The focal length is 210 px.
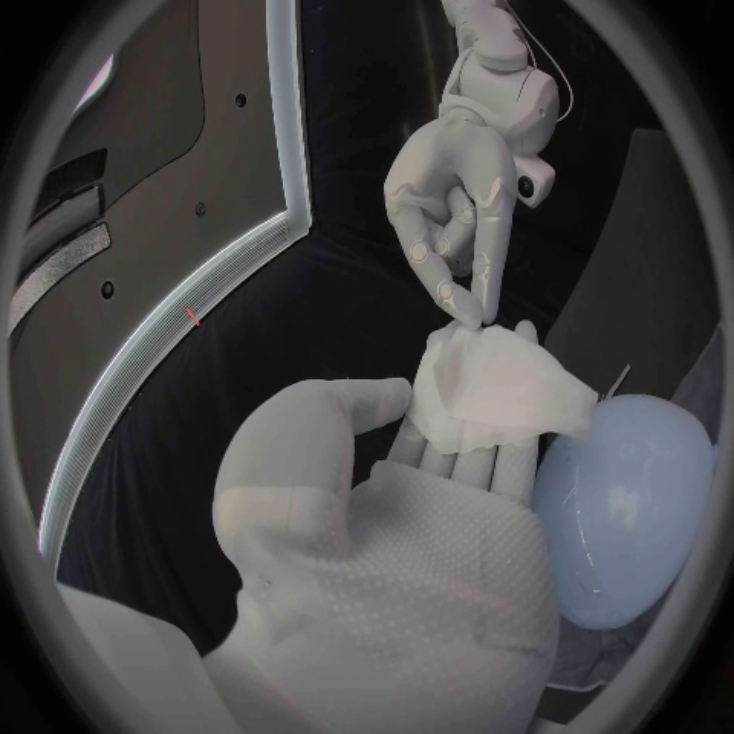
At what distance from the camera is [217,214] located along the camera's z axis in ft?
2.906

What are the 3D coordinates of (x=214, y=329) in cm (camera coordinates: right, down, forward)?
(-85.4, -17.3, 96.3)

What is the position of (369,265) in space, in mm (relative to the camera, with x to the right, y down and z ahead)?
(0, -456, 1100)

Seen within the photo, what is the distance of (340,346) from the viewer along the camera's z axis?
2.828ft

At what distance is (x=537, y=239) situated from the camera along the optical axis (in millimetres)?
652

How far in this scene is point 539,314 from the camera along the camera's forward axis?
2.553 ft

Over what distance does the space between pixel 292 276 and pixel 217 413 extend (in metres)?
0.718

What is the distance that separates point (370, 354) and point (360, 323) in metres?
0.144

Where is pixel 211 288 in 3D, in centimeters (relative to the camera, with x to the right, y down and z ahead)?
(-93.8, -38.3, 100.1)

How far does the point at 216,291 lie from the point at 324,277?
2.242 ft

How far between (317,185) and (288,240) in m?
0.355

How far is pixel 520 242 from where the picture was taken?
0.708 meters

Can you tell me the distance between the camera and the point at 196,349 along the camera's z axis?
2.965 feet

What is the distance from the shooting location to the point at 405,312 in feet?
3.025

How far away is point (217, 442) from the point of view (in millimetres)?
678

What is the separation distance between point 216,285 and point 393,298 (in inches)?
41.06

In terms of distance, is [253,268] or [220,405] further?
[253,268]

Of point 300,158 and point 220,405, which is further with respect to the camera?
point 300,158

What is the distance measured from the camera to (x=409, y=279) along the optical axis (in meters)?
1.029

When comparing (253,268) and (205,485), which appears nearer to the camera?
(205,485)

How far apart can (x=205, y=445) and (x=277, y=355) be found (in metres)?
0.438
